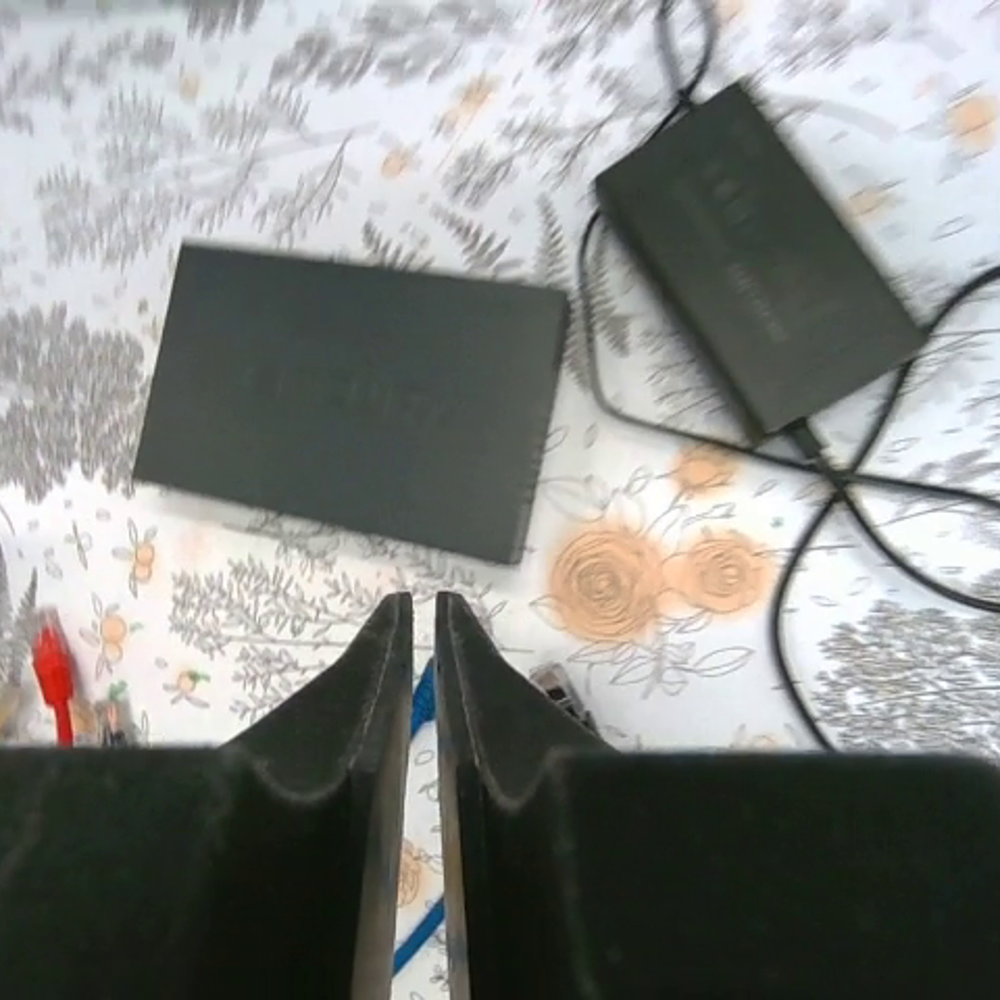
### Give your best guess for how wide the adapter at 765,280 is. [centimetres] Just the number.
5.7

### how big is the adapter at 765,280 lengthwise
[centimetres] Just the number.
10.4

